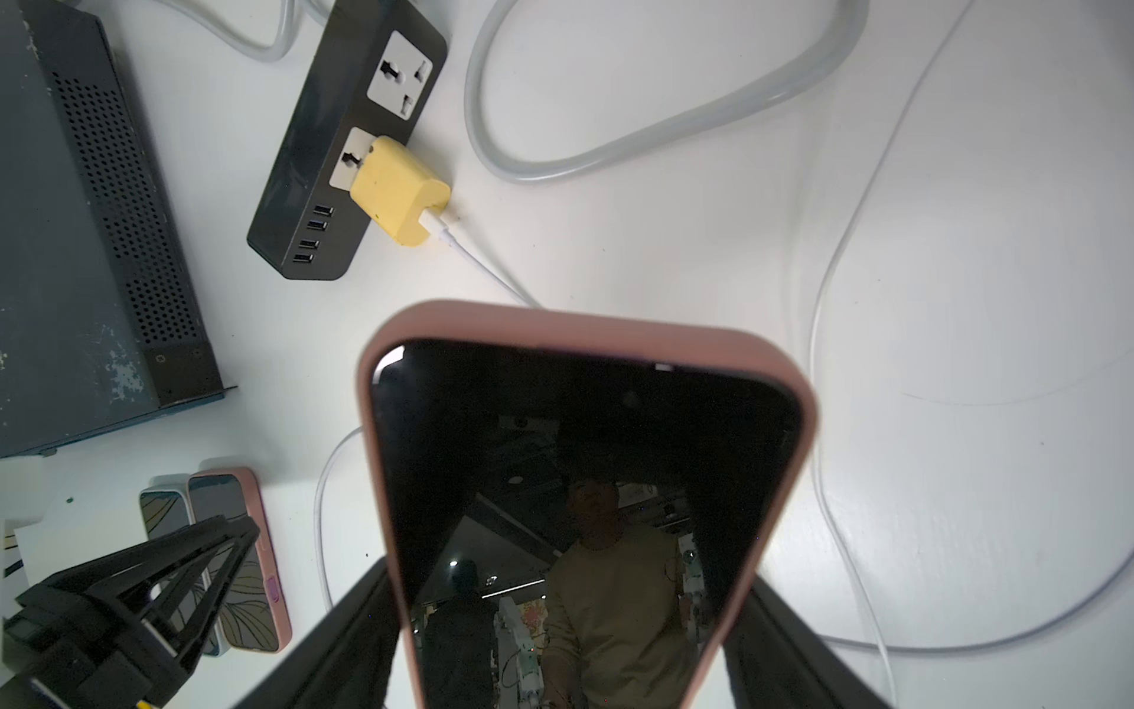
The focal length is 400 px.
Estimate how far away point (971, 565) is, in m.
0.18
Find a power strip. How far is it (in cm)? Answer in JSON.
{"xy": [380, 55], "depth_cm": 20.6}
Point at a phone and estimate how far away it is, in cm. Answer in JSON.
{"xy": [254, 621], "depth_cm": 33.7}
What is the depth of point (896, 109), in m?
0.17
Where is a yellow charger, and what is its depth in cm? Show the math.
Pixel: (396, 188)
Edge pixels: (373, 220), (423, 164)
Size in pixels = sqrt((423 - 373)^2 + (220 - 164)^2) = 75 px
Real size: about 4.3 cm
Distance = focal length * real size / size in pixels = 400 * 4.3 / 75 = 22.9 cm
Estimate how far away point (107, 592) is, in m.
0.18
